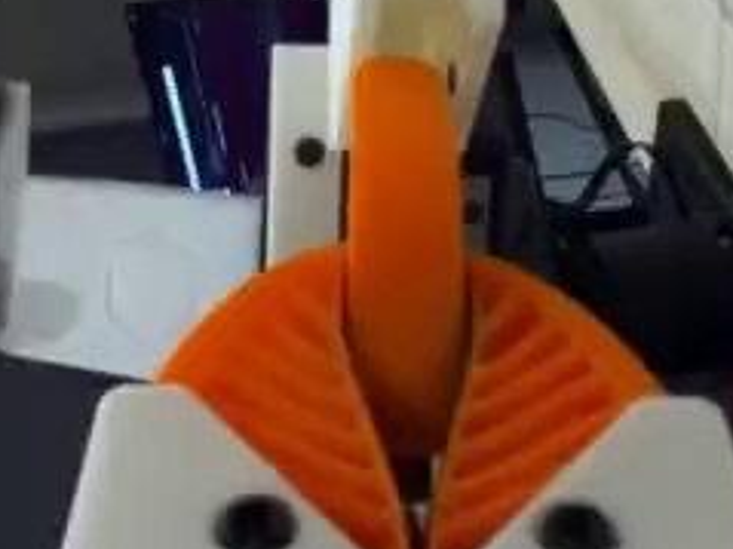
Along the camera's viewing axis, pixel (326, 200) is 28 centimetres out.
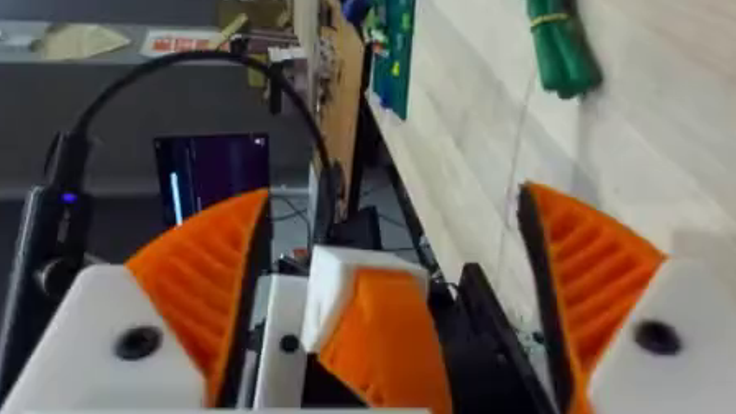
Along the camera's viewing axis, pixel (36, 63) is 305 centimetres out.
